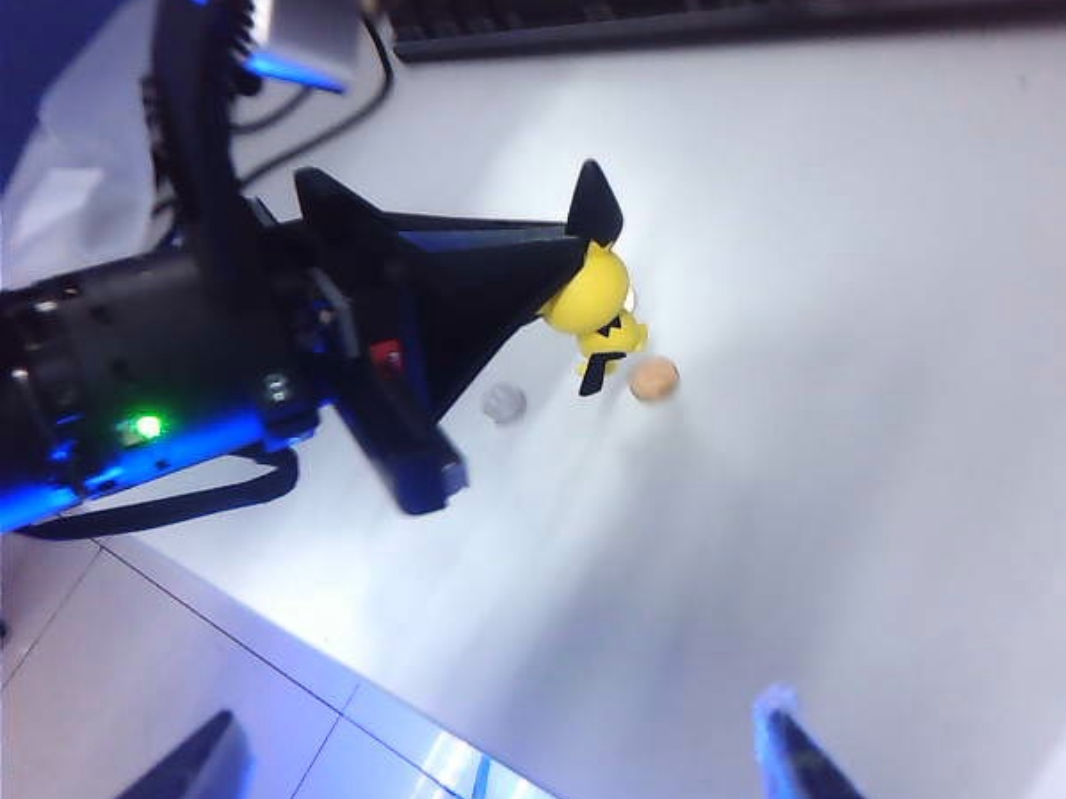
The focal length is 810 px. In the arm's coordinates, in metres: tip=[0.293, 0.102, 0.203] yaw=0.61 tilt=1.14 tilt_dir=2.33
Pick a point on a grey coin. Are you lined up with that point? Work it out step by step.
Grey coin: pixel (504, 403)
Going straight down, the gripper lands: below the image
Gap right in the image ~ -0.084 m
Gap up in the image ~ 0.164 m
Image right, in the arm's axes = (cos(yaw), sin(yaw)) = (cos(0.61), sin(0.61)) = (0.820, 0.573)
Image up, in the arm's axes = (-sin(yaw), cos(yaw)) = (-0.573, 0.820)
Move = gap right * image right + gap up * image up = -0.084 * (0.820, 0.573) + 0.164 * (-0.573, 0.820) = (-0.163, 0.086) m
New position = tip + move = (0.293, 0.102) + (-0.163, 0.086) = (0.130, 0.188) m
Distance to move = sqrt((-0.163)**2 + 0.086**2) = 0.184 m
Lined up (within 0.02 m)? 0.184 >= 0.02, so no
